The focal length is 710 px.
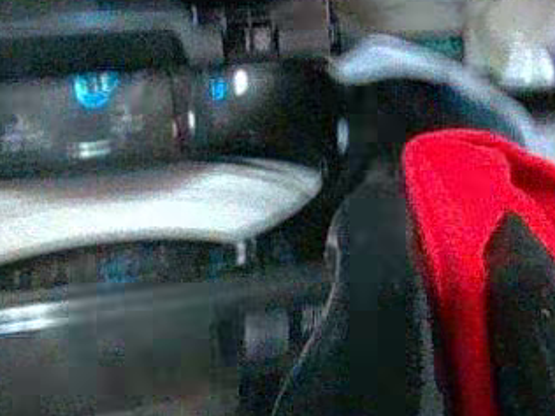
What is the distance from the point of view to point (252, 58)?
0.599 meters

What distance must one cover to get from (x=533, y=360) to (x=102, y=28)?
1.962 feet

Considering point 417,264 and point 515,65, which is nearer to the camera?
point 417,264

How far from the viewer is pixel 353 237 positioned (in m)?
0.080

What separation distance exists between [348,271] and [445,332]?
1.2cm

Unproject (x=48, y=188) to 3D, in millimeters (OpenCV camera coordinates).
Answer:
(-194, -17, 643)

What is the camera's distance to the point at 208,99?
0.605 m

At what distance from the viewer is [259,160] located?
619mm

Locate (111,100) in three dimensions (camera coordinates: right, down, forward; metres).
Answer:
(-0.135, -0.089, 0.612)

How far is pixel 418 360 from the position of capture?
0.196 feet

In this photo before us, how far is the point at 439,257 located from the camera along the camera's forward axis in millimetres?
74

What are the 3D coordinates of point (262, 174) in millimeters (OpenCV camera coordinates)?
(-11, -29, 615)

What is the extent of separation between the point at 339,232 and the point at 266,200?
0.541 metres

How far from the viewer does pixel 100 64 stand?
2.012 ft

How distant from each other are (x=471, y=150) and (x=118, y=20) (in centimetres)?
55.8

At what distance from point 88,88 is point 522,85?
1.647 feet

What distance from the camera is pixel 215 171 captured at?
2.057 feet

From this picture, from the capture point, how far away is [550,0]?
1.005 metres
